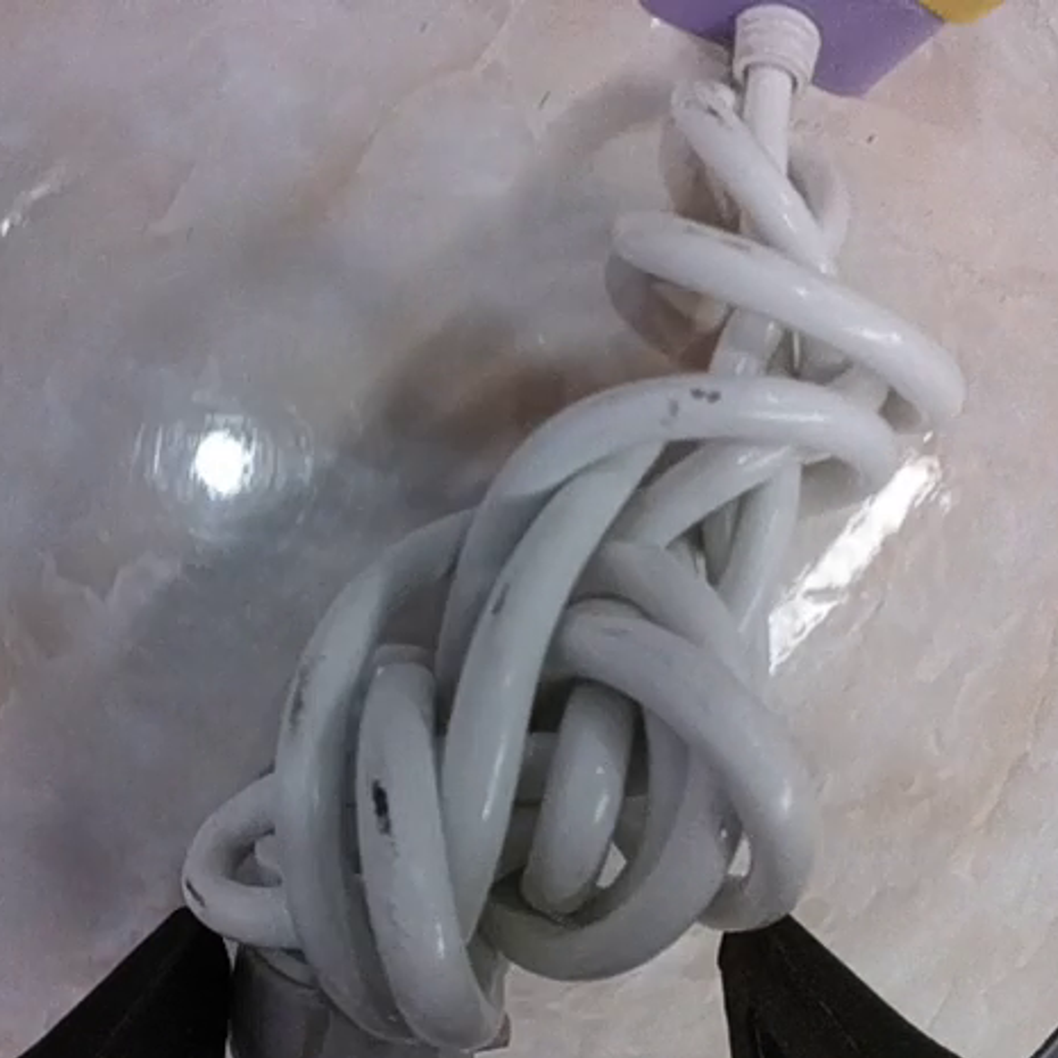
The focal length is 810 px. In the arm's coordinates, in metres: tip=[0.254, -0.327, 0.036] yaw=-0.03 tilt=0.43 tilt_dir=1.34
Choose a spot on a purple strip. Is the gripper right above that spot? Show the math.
Purple strip: at (872, 35)
Spot straight below the gripper: (471, 945)
Error right in the picture ≈ 0.068 m
Error up in the picture ≈ 0.131 m
Picture right, in the arm's axes = (cos(yaw), sin(yaw)) = (cos(-0.03), sin(-0.03)) = (1.000, -0.030)
Picture up, in the arm's axes = (-sin(yaw), cos(yaw)) = (0.030, 1.000)
Move = error right · picture right + error up · picture up = 0.068 · (1.000, -0.030) + 0.131 · (0.030, 1.000) = (0.072, 0.129) m
New position = tip + move = (0.254, -0.327) + (0.072, 0.129) = (0.326, -0.198) m
Length of the move = √(0.072² + 0.129²) = 0.148 m
Lined up (within 0.02 m)? 0.148 ≥ 0.02, so no
